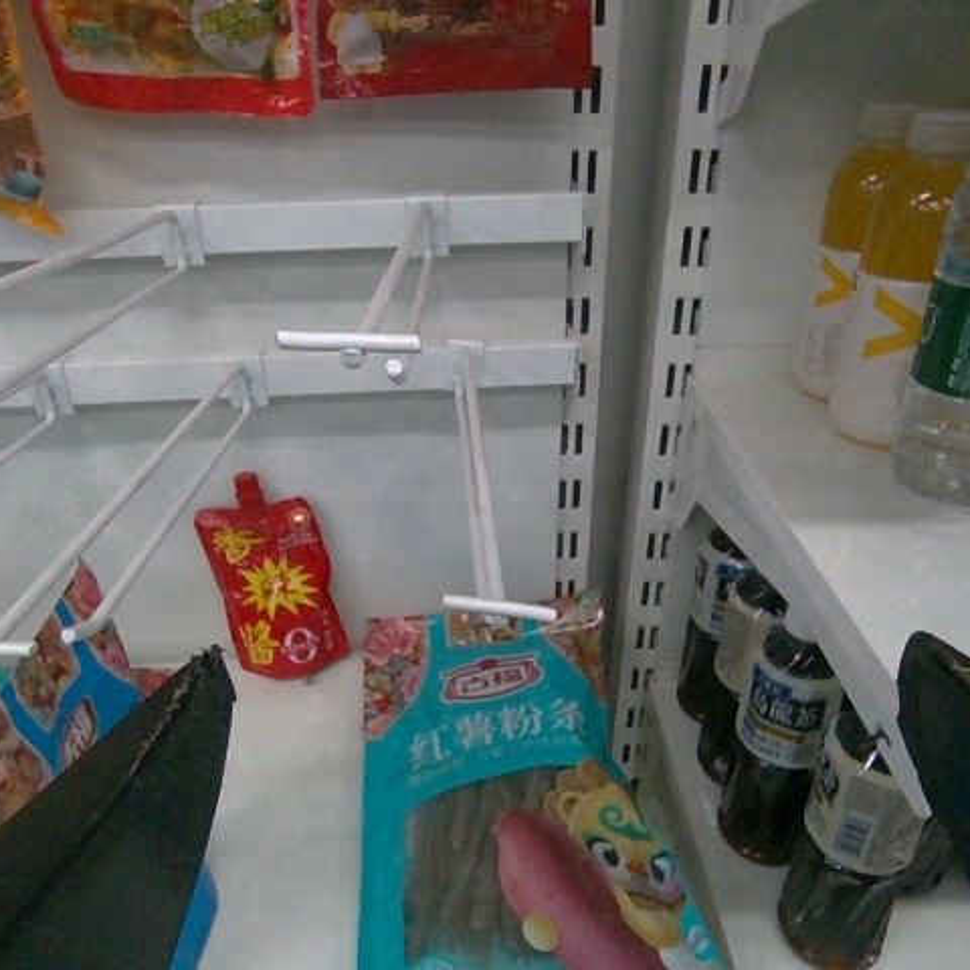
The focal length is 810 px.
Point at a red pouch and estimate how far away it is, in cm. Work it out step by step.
Pixel: (263, 550)
Opposite edges: (221, 591), (328, 557)
Size in the image = √((328 − 221)² + (591 − 557)²) = 112 px
Physical size ≈ 9.0 cm
Depth = focal length × physical size ÷ size in the image = 810 × 9.0 ÷ 112 = 65.1 cm
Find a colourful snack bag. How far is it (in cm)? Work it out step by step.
Pixel: (126, 55)
Opposite edges: (49, 57), (310, 57)
Size in the image = 310 − 49 = 261 px
Physical size ≈ 14.1 cm
Depth = focal length × physical size ÷ size in the image = 810 × 14.1 ÷ 261 = 43.8 cm
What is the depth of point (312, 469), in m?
0.615
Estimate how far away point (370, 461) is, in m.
0.617
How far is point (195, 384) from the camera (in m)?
0.541
